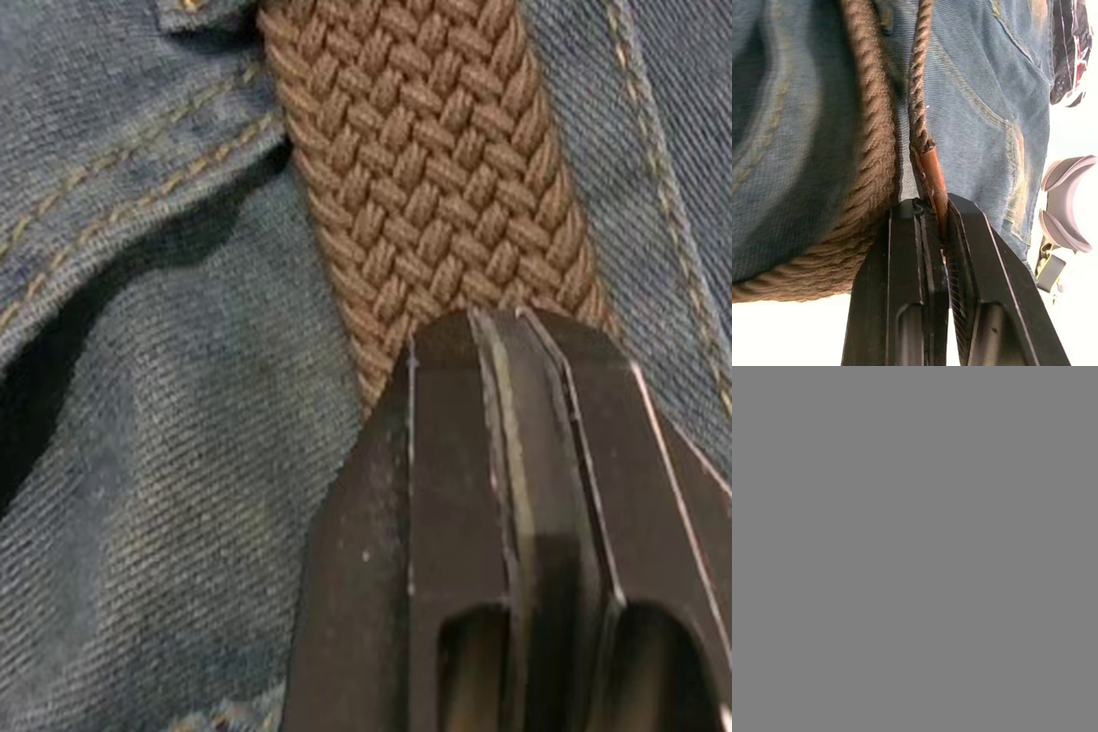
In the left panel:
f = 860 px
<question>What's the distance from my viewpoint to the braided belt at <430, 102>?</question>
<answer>I'd say 9.2 centimetres.</answer>
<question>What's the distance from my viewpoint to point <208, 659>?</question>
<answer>I'd say 8.6 centimetres.</answer>
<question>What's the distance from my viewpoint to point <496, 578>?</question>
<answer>I'd say 5.7 centimetres.</answer>
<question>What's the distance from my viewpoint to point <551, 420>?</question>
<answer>I'd say 6.8 centimetres.</answer>
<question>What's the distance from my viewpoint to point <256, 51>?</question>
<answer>I'd say 10.0 centimetres.</answer>
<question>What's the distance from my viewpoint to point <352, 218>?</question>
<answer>I'd say 9.4 centimetres.</answer>
